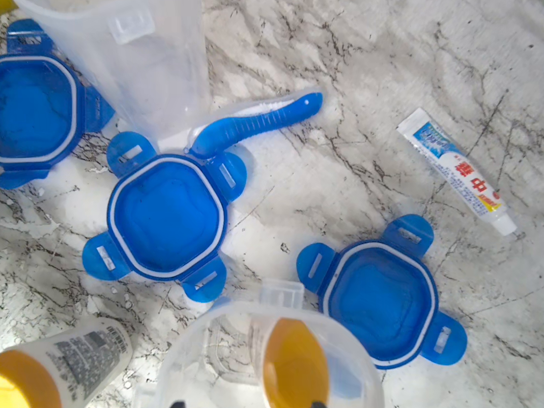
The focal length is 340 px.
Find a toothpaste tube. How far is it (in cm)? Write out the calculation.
Pixel: (456, 172)
Edges: (407, 117), (514, 231)
Span in the image = sqrt((514 - 407)^2 + (231 - 117)^2) = 156 px
Physical span: about 12.0 cm
Distance = focal length * physical span / span in the image = 340 * 12.0 / 156 = 26.2 cm
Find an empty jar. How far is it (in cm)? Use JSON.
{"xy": [133, 15], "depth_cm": 12.5}
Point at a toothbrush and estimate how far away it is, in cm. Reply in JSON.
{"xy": [260, 116], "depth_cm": 25.3}
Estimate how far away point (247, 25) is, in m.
0.276
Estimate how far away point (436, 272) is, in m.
0.265
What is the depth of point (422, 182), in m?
0.273
